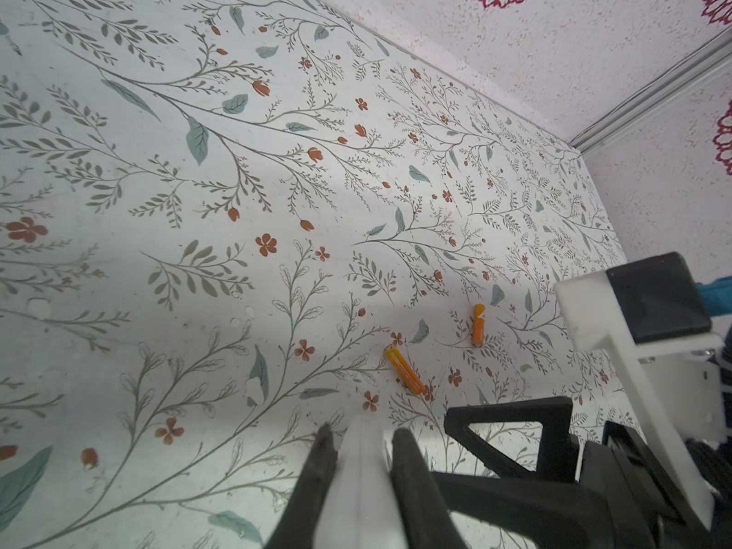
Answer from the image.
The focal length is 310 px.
Q1. I need to know which of the spot at pixel (348,42) and the spot at pixel (524,175) is farther from the camera.
A1. the spot at pixel (524,175)

Q2. how far away is the spot at pixel (175,359) from the camera in this shot
Round it.
A2. approx. 0.18 meters

Q3. What's the as-the-crow-flies distance from the spot at pixel (348,42) to the spot at pixel (126,235)? Round it.
A3. approx. 0.34 meters

Q4. I want to know how far the spot at pixel (126,235) is from the camera. Round it.
A4. approx. 0.19 meters

